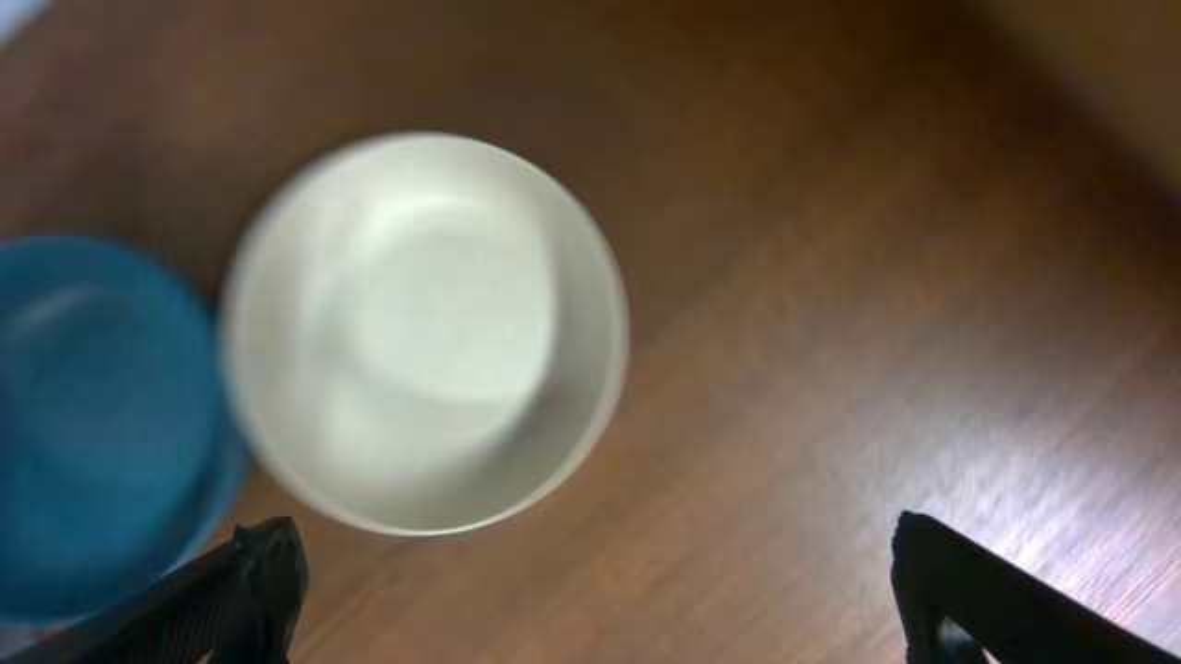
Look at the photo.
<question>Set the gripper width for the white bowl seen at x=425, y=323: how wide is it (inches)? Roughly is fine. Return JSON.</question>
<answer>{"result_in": 8}</answer>
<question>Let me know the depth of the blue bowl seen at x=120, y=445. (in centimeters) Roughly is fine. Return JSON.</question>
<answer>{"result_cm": 35}</answer>
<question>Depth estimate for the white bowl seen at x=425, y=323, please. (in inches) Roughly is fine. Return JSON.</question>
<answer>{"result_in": 14}</answer>
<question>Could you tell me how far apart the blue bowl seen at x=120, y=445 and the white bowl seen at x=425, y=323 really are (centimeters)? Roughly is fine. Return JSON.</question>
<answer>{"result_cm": 20}</answer>
